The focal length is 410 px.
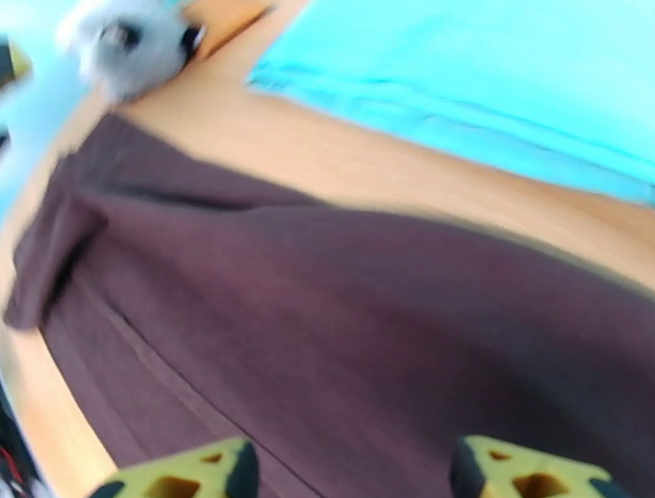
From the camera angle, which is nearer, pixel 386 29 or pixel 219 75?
pixel 386 29

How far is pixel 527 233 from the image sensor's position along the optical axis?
0.201 m

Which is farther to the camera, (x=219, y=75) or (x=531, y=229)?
(x=219, y=75)

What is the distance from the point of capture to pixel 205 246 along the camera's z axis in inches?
10.17

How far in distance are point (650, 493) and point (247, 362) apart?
8.93 inches

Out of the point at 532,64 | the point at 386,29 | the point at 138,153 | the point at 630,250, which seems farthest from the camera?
the point at 138,153

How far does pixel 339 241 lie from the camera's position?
220 mm

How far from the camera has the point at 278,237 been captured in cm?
23.3

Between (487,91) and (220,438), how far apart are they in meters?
0.254

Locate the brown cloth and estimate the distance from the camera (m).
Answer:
[365,321], 0.199 m

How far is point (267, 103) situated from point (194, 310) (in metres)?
0.171

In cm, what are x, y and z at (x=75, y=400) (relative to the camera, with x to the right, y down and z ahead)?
(-20.3, 11.7, 25.4)

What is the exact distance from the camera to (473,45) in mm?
236

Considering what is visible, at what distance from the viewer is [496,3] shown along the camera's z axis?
25.1cm

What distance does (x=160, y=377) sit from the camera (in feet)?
0.766

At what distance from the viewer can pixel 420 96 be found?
0.771 feet

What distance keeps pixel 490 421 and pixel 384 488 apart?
2.32 inches

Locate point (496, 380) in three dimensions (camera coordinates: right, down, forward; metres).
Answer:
(0.077, 0.060, 0.167)
